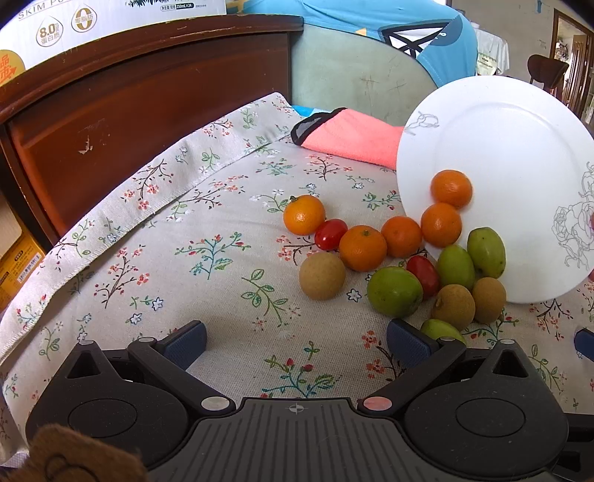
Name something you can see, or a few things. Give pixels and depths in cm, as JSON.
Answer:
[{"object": "floral cloth", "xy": [186, 260], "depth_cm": 19.5}, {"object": "white plate", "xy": [520, 148], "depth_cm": 15.1}, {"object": "green fruits", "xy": [394, 291], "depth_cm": 14.8}]

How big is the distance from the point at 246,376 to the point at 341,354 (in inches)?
2.11

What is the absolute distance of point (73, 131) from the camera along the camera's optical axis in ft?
0.55

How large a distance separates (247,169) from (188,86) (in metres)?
0.13

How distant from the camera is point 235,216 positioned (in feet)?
0.74

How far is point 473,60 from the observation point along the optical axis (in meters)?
0.28

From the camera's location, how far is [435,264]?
187 millimetres

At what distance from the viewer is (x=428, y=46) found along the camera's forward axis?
0.965 feet

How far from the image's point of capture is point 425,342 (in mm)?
101

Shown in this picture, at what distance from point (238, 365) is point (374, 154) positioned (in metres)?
0.26

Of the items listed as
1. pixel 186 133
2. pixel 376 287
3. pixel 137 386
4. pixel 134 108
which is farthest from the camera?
pixel 186 133

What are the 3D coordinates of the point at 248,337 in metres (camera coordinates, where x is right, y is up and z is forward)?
(-0.028, -0.047, 0.153)

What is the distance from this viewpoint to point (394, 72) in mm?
355

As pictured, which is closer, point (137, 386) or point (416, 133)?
point (137, 386)

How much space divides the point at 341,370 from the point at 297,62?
0.51m

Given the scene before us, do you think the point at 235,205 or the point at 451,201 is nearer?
the point at 451,201

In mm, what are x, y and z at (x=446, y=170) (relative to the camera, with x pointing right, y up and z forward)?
(118, 68, 190)

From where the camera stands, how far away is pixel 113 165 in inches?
8.79
